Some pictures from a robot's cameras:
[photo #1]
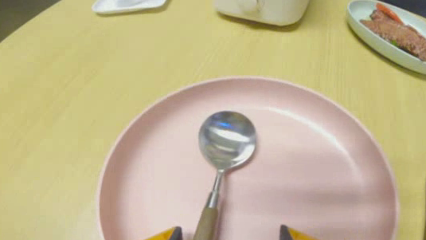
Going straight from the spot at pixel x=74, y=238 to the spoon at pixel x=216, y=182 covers 0.125 meters.
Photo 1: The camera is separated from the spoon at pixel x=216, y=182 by 0.172 meters.
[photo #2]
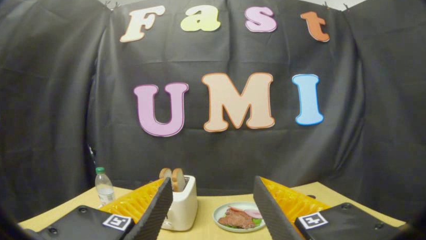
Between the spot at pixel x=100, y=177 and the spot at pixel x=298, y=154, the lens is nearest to the spot at pixel x=100, y=177.
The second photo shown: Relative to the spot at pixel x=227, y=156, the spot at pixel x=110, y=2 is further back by 0.189 meters.
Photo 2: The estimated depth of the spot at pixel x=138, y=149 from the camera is 0.827 meters.
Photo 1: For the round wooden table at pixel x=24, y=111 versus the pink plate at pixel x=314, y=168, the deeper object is the round wooden table.
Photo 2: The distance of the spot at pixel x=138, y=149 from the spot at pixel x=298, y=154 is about 0.820 meters.
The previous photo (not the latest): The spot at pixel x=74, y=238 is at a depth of 0.163 meters.
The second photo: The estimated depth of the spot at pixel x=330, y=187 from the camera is 0.733 meters.
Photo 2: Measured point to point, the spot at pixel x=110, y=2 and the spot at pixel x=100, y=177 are 1.681 meters apart.
